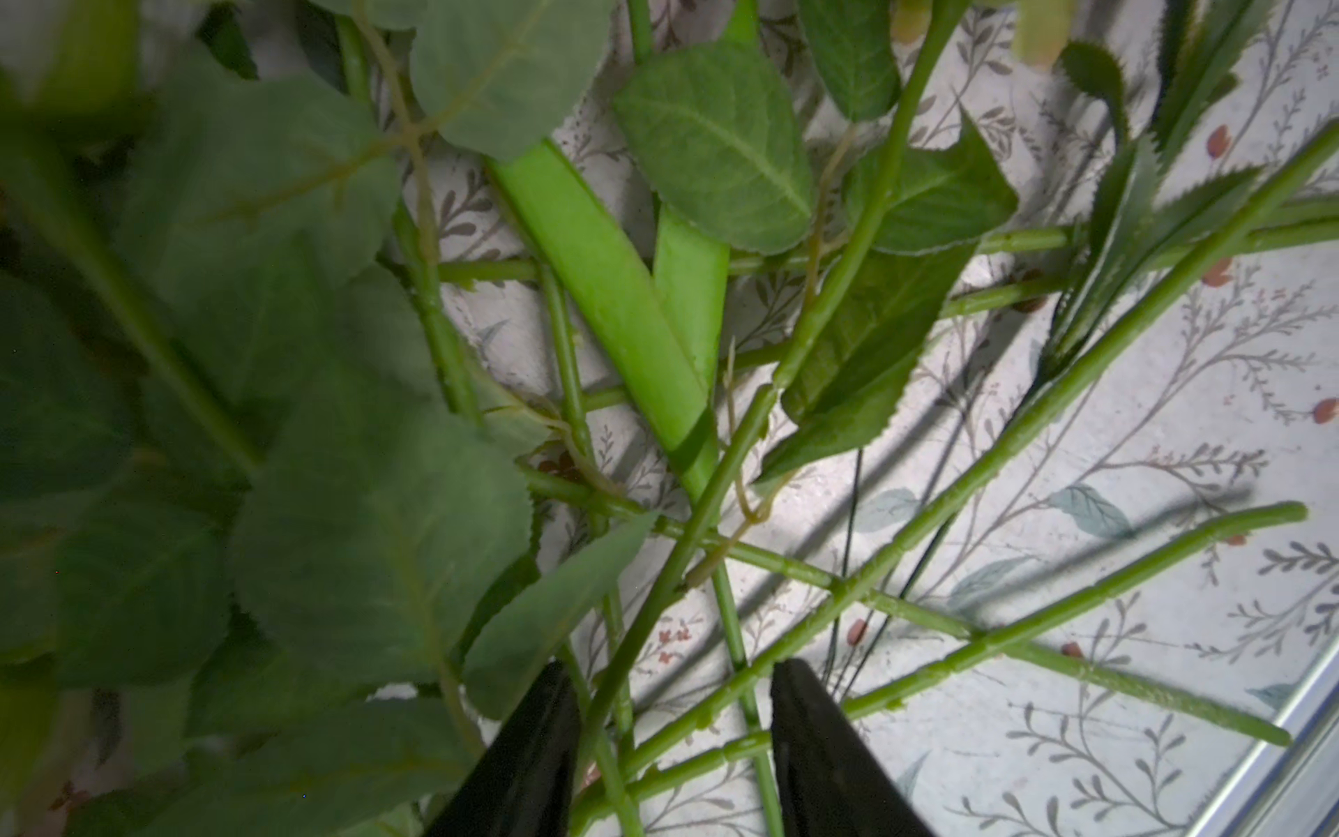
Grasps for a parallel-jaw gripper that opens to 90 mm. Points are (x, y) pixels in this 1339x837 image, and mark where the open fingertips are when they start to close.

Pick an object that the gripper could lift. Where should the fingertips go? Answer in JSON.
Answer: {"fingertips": [[597, 268], [829, 121]]}

